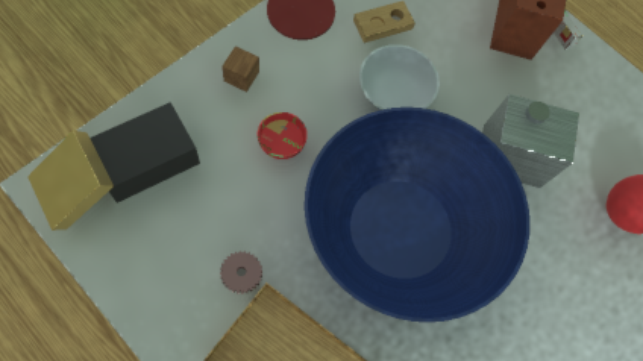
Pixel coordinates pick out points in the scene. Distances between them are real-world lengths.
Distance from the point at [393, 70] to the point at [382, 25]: 6.6 centimetres
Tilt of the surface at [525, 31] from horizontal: 90°
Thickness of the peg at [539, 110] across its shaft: 2.4 centimetres
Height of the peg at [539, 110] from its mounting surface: 0.7 centimetres
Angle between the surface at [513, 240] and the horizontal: 62°
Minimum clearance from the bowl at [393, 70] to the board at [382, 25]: 3.3 centimetres
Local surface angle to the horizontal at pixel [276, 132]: 0°
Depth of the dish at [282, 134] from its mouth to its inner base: 1.2 centimetres
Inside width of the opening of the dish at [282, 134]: 5.5 centimetres
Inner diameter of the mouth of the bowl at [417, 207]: 22.3 centimetres
